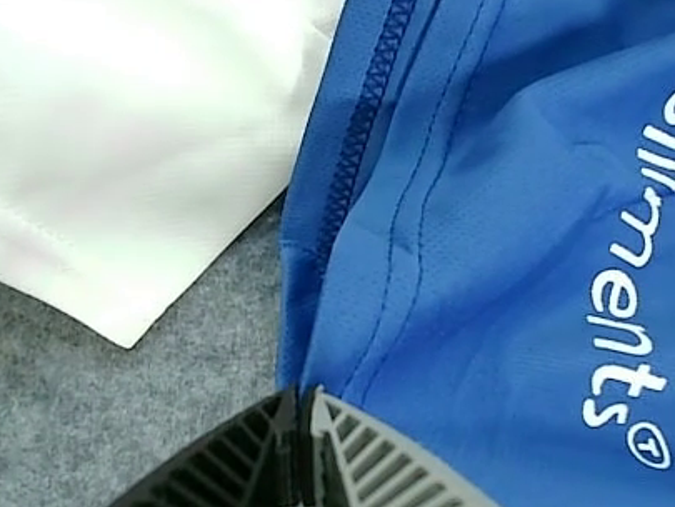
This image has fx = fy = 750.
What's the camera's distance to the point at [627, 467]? 198 millimeters.
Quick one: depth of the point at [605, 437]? 199 millimeters.
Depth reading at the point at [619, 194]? 195 millimeters.
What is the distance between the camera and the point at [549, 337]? 198 millimeters.
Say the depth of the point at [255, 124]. 198 millimeters.
